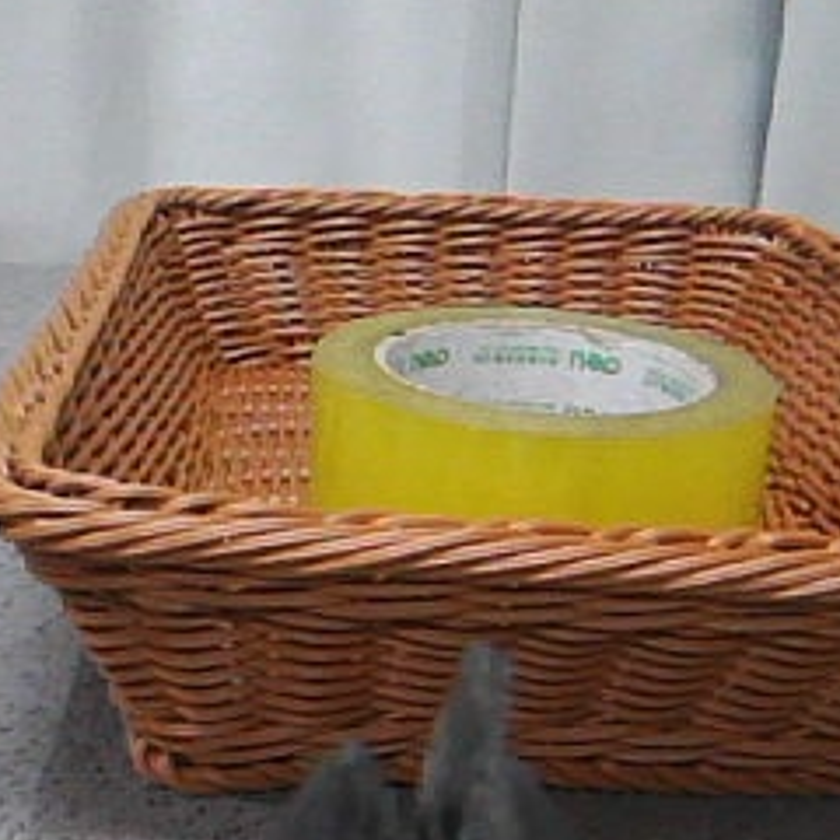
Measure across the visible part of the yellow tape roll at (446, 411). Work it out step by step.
True size ≈ 10.3 cm
Edge pixels: (314, 403), (768, 427)
Size in the image = √((768 - 314)² + (427 - 403)²) = 455 px
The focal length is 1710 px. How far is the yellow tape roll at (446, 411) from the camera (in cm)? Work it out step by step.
Depth = focal length · true size / size in the image = 1710 · 10.3 / 455 = 38.7 cm
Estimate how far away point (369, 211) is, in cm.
60.0
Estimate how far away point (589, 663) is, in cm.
31.3
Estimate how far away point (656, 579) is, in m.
0.292
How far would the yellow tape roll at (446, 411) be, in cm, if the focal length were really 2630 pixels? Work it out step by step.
Depth = focal length · true size / size in the image = 2630 · 10.3 / 455 = 59.5 cm
